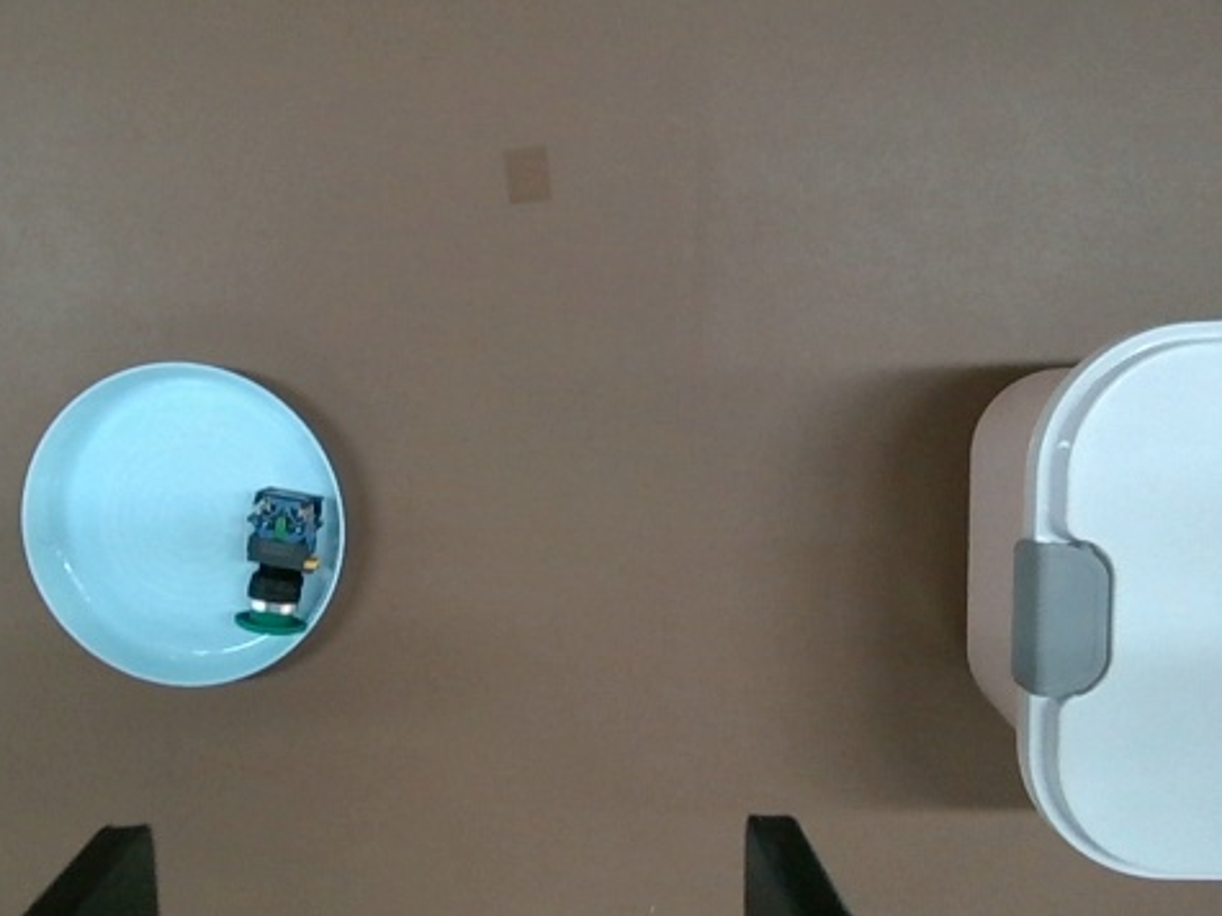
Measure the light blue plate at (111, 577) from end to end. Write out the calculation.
Real span ≈ 18.5 cm
Edge pixels: (21, 524), (343, 524)
Span in pixels = 343 - 21 = 322 px
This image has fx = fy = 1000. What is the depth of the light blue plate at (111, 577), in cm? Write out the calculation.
Distance = focal length · real span / span in pixels = 1000 · 18.5 / 322 = 57.5 cm
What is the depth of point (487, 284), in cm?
55.3
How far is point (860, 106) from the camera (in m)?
0.53
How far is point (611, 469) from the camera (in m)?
0.56
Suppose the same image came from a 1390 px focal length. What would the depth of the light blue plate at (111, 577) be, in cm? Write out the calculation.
Distance = focal length · real span / span in pixels = 1390 · 18.5 / 322 = 79.9 cm
